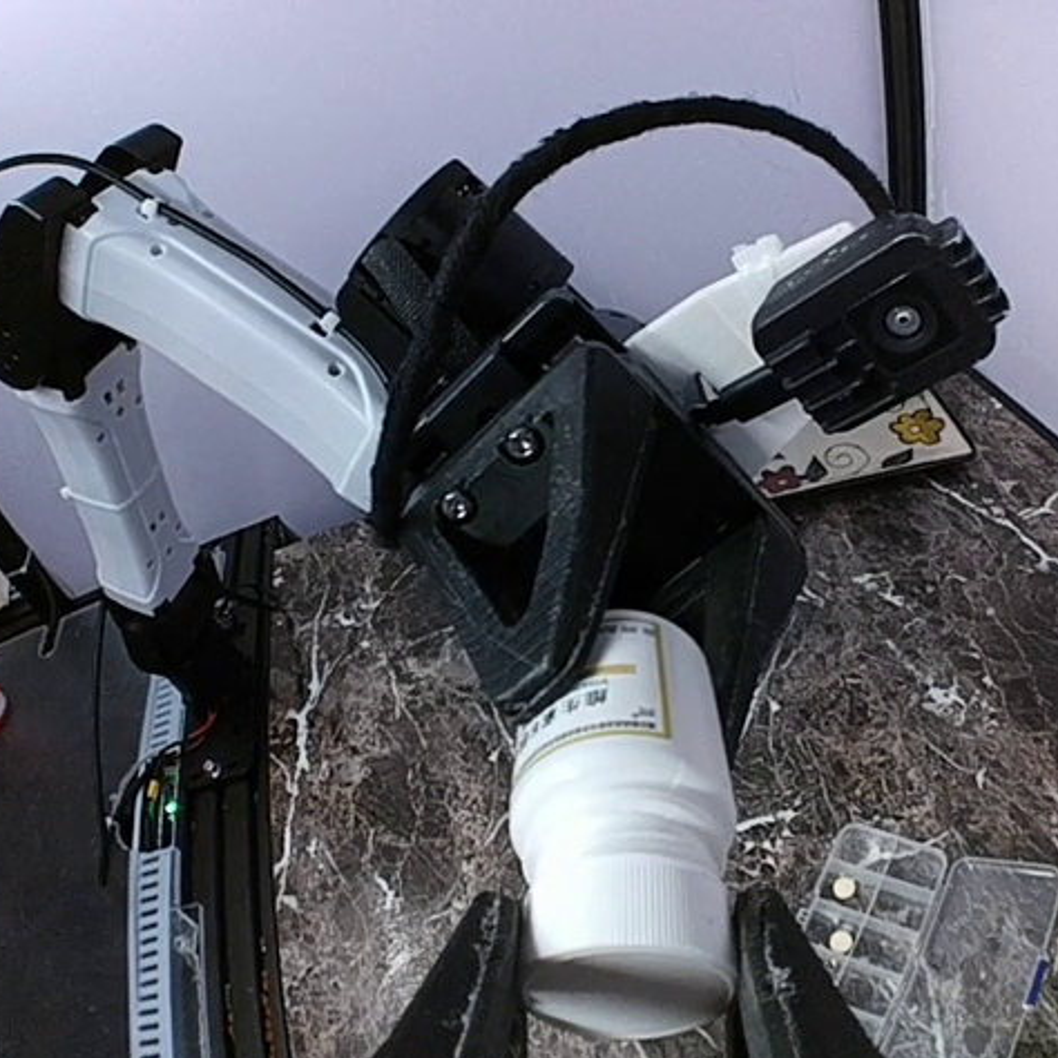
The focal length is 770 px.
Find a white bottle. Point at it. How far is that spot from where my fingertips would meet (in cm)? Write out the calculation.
Where the fingertips would meet: at (626, 924), depth ≈ 9.4 cm
White bottle: at (623, 802), depth ≈ 9.5 cm
Forward = object depth - fingertip depth = 9.5 - 9.4 = 0.1 cm
Right of the fingertips ≈ 0.0 cm
Down from the fingertips ≈ -1.8 cm
Straight-line distance = sqrt(forward^2 + right^2 + down^2) = sqrt(0.1^2 + 0.0^2 + (-1.8)^2) = 1.8 cm
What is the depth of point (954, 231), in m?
0.14
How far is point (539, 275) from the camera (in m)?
0.24
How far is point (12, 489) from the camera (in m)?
0.60
